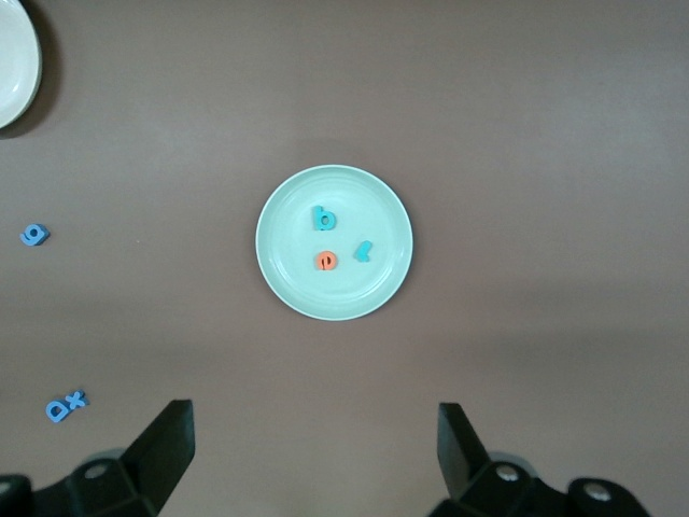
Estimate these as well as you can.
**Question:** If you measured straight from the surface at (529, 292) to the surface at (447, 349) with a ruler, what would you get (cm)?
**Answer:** Best guess: 13.1 cm.

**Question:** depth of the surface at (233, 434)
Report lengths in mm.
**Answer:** Its depth is about 601 mm.

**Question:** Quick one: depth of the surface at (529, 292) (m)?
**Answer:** Its depth is about 0.544 m.

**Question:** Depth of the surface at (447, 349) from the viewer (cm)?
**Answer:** I'd say 56.1 cm.

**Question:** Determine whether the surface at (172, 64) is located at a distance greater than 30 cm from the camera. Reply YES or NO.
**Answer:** YES

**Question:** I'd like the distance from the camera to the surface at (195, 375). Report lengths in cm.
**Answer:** Depth: 59.1 cm.

